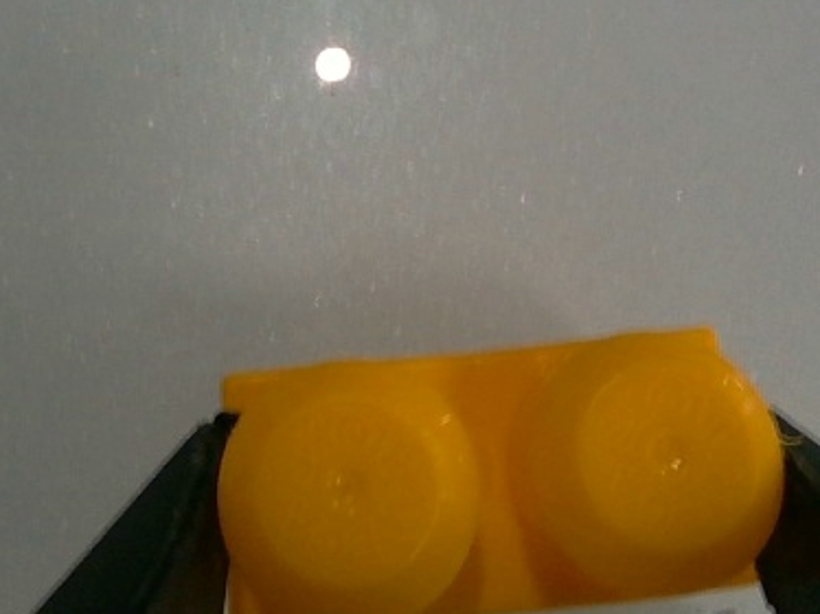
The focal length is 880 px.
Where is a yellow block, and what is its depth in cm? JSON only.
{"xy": [413, 492], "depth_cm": 8.3}
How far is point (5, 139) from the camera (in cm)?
16.1
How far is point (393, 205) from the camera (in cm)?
15.6
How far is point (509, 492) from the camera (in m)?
0.092
